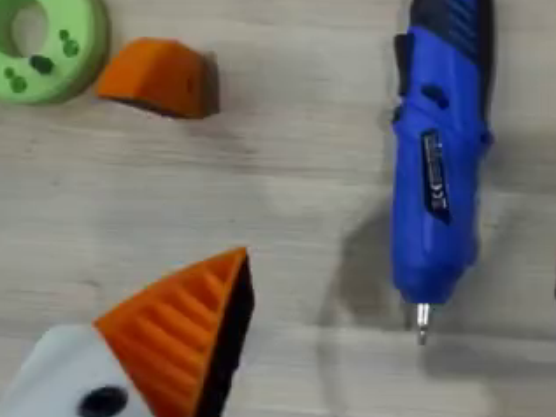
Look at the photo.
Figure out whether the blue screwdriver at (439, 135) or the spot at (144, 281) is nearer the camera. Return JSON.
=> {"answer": "blue screwdriver at (439, 135)"}
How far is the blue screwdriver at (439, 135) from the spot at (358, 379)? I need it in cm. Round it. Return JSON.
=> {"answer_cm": 16}
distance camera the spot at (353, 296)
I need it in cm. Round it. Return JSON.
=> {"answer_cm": 39}
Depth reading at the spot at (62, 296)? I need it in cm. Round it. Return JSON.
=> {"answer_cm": 43}
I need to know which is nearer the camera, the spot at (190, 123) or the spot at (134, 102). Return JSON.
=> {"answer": "spot at (134, 102)"}
